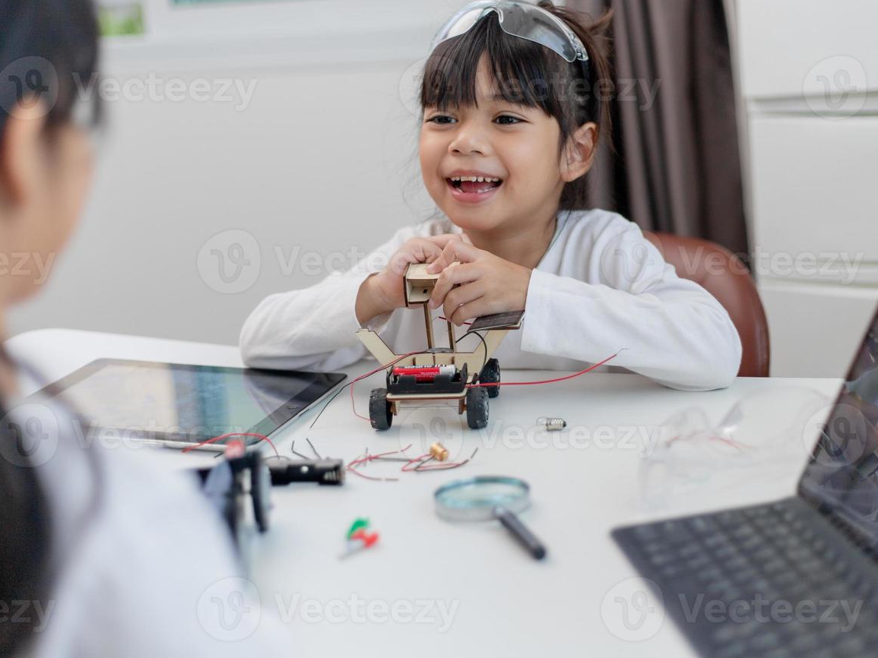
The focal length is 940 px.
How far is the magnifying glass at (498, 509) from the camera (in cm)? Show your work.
Opposite edges: (433, 499), (547, 548)
Physical span ≈ 9.8 cm
Apparent span = √((547 - 433)² + (548 - 499)²) = 124 px
Depth = focal length × physical span / apparent span = 940 × 9.8 / 124 = 74.3 cm
